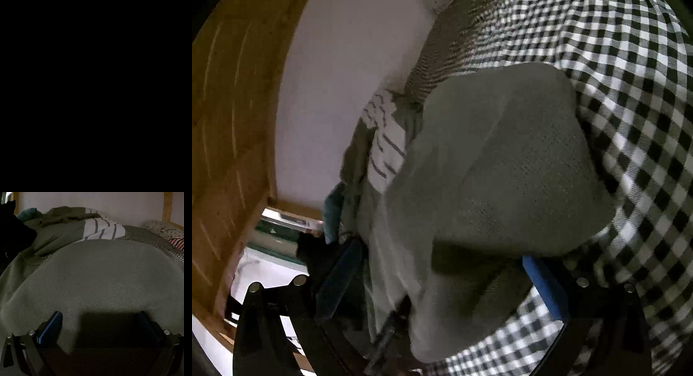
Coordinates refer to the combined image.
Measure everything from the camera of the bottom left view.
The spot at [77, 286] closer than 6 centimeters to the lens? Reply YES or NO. NO.
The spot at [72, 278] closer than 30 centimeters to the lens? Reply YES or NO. YES.
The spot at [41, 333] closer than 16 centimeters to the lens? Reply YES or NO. YES.
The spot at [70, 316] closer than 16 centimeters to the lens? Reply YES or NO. YES.
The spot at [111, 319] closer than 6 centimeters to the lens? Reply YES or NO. NO.
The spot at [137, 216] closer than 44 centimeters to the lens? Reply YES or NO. NO.
